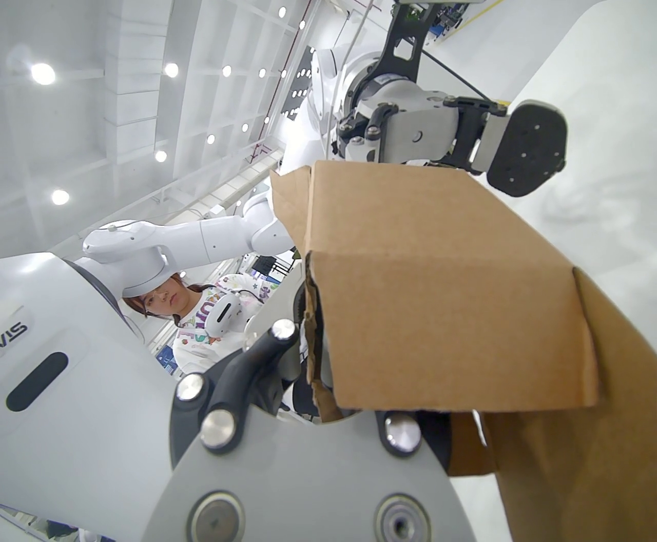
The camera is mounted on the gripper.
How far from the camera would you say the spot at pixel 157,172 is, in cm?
About 463.6 cm from the camera.
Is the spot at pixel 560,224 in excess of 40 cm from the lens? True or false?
False.
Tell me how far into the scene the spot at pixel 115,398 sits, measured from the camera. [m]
Roughly 0.295 m from the viewpoint.
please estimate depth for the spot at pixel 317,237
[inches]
The spot at pixel 317,237 sits about 2.9 in away.
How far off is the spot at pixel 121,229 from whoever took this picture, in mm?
I'd say 421 mm.
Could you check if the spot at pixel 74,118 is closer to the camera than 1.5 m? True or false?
False.
